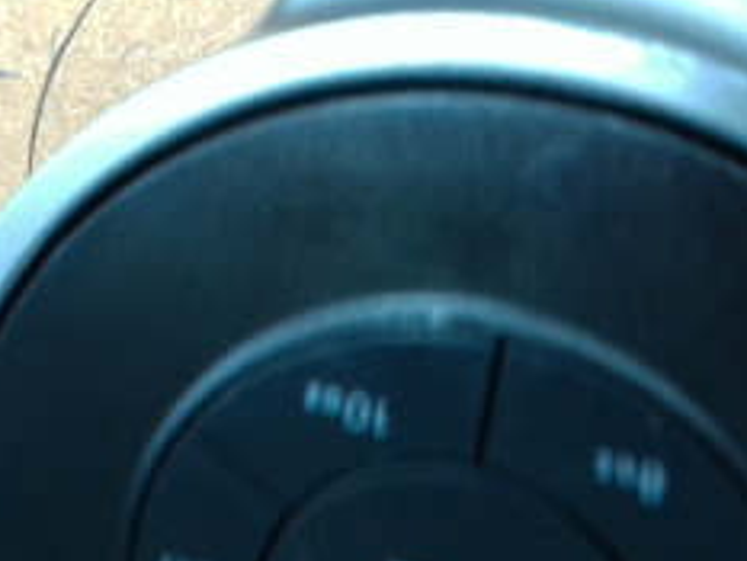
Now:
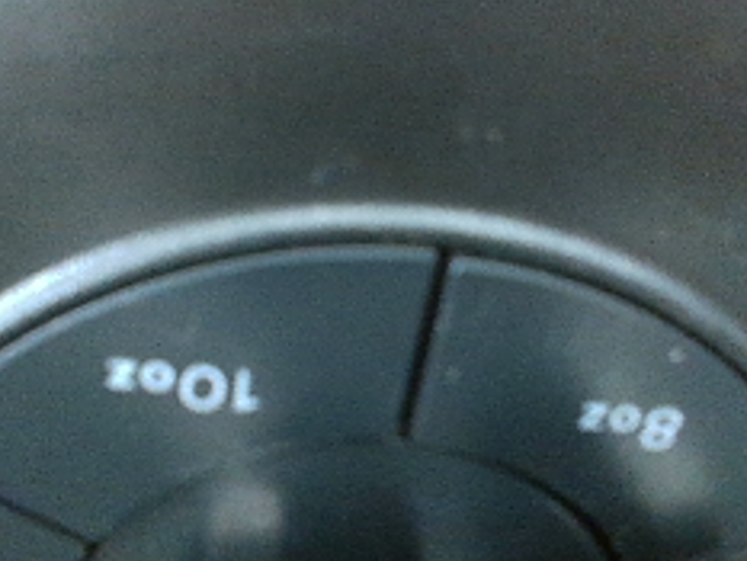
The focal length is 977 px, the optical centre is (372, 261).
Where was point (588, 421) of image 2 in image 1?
[599, 460]
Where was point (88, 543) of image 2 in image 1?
[281, 513]
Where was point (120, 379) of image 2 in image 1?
[310, 396]
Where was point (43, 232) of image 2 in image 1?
[280, 303]
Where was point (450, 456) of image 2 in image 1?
[506, 480]
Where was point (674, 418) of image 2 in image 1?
[660, 466]
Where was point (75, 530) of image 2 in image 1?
[274, 495]
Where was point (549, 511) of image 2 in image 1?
[576, 534]
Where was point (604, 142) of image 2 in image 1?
[599, 280]
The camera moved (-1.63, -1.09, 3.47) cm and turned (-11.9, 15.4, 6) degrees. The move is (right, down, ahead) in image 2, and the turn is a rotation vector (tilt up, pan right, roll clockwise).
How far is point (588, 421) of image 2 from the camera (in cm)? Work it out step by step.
Match in image 1: (599, 460)
Lens distortion: small
Without the rotation = (599, 460) rotated by (11.9, -15.4, -6) degrees = (338, 241)
Disparity in x = 338 - 588 = -250 px
Pixels from centre = 338 - 372 = -34 px
Depth = (focal length × move right - pixels from centre × move ahead) / disparity = (977 × (-1.63) - (-34) × 3.47) / (-250) = (-1592.51 - (-117.98)) / (-250) = -1474.53 / (-250) = 5.9 cm
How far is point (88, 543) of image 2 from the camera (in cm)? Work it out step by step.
Match in image 1: (281, 513)
Lens distortion: small
Without the rotation = (281, 513) rotated by (11.9, -15.4, -6) degrees = (28, 335)
Disparity in y = 335 - 543 = -208 px
Pixels from centre = 335 - 261 = 74 px
Depth = (focal length × move down - pixels from centre × move ahead) / disparity = (977 × (-1.09) - 74 × 3.47) / (-208) = (-1064.93 - 256.78) / (-208) = -1321.71 / (-208) = 6.4 cm
